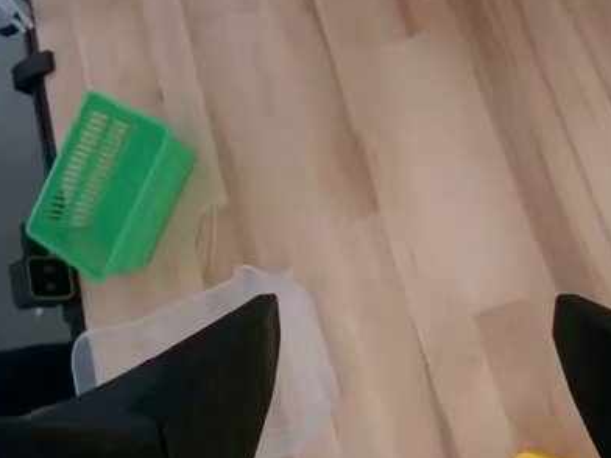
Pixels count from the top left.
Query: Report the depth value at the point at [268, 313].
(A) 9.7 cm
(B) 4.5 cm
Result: A
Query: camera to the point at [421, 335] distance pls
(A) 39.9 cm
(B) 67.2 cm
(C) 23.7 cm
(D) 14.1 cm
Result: A
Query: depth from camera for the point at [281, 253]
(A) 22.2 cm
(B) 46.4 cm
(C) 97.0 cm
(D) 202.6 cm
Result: B
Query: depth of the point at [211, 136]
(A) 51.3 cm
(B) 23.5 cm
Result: A
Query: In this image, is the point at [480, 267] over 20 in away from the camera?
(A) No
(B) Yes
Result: A
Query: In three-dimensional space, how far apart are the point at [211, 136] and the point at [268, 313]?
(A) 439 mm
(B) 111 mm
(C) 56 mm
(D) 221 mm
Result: A
